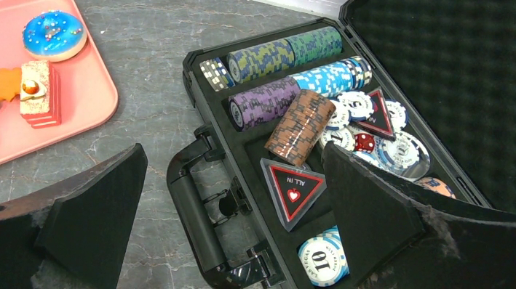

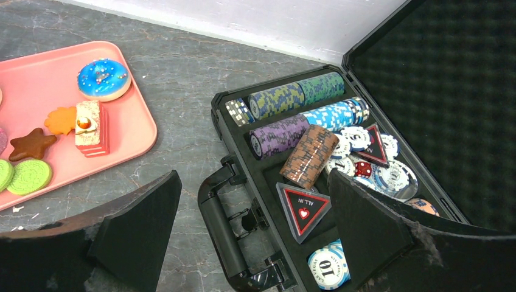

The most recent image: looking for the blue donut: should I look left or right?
Left

